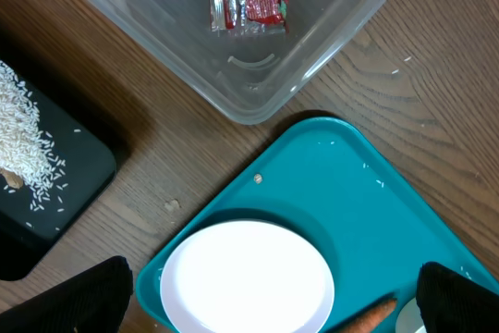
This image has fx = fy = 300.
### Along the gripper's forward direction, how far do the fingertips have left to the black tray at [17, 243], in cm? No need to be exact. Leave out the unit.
18

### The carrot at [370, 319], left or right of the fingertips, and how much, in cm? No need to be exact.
right 11

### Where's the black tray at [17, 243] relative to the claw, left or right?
left

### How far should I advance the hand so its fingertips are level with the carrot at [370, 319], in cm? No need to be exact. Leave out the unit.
16

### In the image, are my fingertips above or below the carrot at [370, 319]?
above

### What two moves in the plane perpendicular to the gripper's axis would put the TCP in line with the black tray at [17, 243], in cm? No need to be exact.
left 27, then down 14

